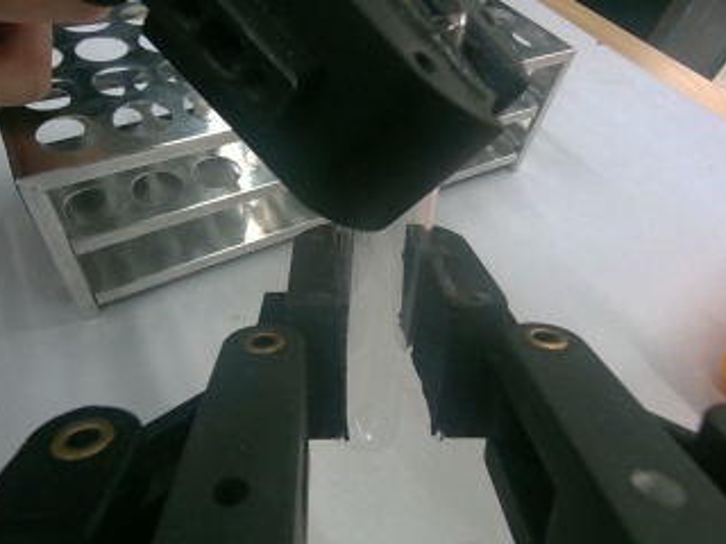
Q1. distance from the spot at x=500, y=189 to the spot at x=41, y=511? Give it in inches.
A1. 10.6 inches.

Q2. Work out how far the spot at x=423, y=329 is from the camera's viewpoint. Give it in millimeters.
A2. 89 millimeters.

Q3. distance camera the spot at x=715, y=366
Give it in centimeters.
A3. 22.7 centimeters.

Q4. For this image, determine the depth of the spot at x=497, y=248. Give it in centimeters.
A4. 25.2 centimeters.

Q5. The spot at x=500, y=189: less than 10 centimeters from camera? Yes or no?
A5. No.

